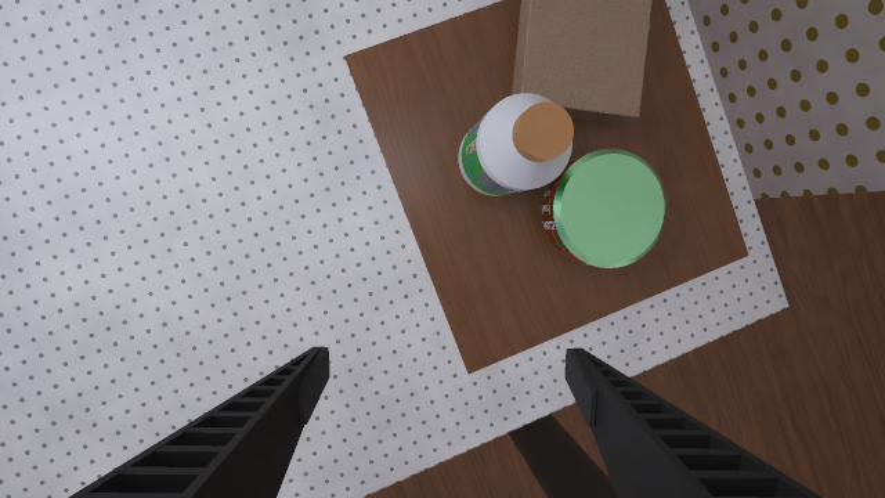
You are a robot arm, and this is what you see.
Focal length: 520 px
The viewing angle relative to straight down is 8°.
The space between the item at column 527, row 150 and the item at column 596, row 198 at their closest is 15 mm.
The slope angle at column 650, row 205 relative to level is 0°.
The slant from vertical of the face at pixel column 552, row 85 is 90°.
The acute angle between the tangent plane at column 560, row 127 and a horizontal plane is 0°.
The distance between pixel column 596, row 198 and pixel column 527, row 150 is 114 mm.
